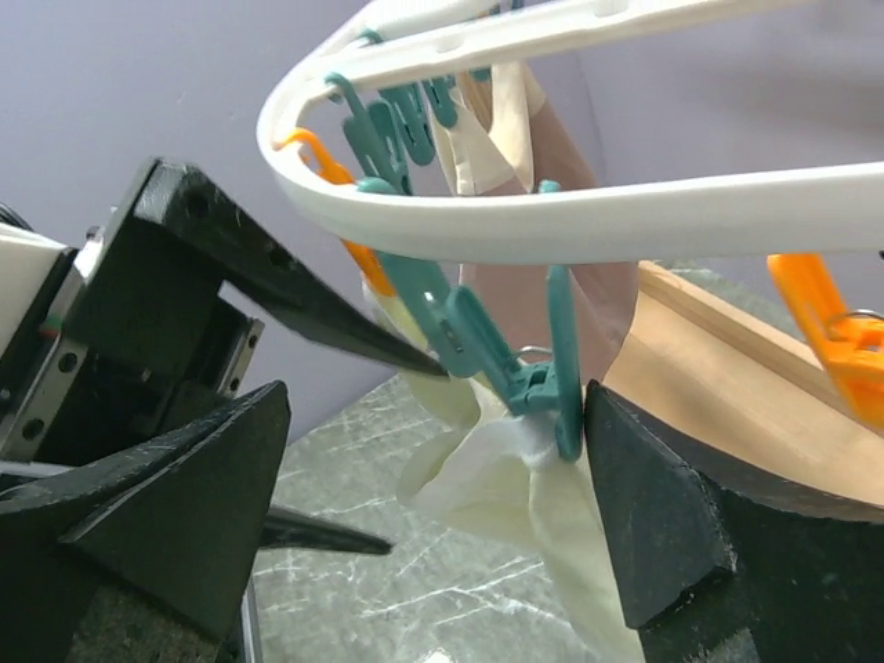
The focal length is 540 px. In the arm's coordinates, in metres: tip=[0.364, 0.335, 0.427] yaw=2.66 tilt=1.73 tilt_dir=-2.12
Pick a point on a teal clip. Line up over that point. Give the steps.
Teal clip: pixel (533, 373)
Going straight down, the gripper lands: below the picture
Gap right in the picture ≈ 0.026 m
Gap up in the picture ≈ 0.008 m
Picture right, in the arm's axes = (cos(yaw), sin(yaw)) = (cos(2.66), sin(2.66)) = (-0.886, 0.463)
Picture up, in the arm's axes = (-sin(yaw), cos(yaw)) = (-0.463, -0.886)
Move = gap right × picture right + gap up × picture up = 0.026 × (-0.886, 0.463) + 0.008 × (-0.463, -0.886) = (-0.027, 0.005) m
New position = tip + move = (0.364, 0.335) + (-0.027, 0.005) = (0.337, 0.340) m
Length of the move = √((-0.027)² + 0.005²) = 0.027 m
Lined up before the move (within 0.02 m)? 0.027 ≥ 0.02, so no
